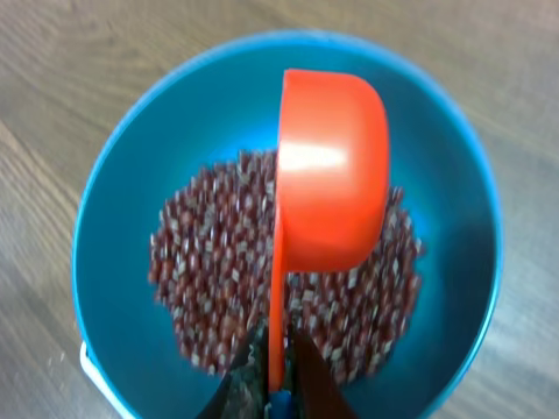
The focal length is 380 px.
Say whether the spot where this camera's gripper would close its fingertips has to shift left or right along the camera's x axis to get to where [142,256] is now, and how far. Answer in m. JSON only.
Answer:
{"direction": "left", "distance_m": 0.071}

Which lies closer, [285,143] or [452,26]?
[285,143]

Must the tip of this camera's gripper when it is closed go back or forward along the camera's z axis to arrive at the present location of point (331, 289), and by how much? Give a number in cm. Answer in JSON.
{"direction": "forward", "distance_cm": 8.7}

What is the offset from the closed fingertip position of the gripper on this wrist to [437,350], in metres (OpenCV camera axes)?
(0.058, 0.019, 0.046)

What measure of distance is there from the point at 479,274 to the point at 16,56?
1.396ft

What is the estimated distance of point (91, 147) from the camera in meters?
0.31

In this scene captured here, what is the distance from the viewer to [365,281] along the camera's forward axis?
0.18 m

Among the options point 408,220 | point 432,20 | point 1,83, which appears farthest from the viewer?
point 1,83

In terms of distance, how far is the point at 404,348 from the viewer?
16.5cm

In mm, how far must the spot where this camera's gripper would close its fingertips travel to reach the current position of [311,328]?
84

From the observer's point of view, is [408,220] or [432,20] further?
[432,20]

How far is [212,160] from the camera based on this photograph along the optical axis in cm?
21.7

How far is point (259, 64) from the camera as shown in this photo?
0.17m

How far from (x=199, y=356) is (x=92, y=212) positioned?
0.08 m

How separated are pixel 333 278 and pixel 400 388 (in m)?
0.06

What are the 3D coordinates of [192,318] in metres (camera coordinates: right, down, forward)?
(-0.042, 0.053, 0.185)

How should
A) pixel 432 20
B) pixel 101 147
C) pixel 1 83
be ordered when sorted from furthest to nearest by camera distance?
pixel 1 83 > pixel 101 147 > pixel 432 20

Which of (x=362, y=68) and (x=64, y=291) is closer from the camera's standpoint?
(x=362, y=68)

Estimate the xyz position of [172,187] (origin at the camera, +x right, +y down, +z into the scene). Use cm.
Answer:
(-5.8, -1.2, 20.8)

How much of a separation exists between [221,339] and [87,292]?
6.2 cm

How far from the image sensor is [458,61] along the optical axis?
0.828 ft

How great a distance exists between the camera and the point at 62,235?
29.3 centimetres

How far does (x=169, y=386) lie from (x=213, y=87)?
0.445 feet

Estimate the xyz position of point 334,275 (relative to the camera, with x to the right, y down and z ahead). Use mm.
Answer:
(27, 32, 184)

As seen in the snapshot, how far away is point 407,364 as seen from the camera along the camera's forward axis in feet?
0.51

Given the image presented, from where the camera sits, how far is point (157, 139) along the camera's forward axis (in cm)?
18.8

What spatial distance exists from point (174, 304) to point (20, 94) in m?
0.28
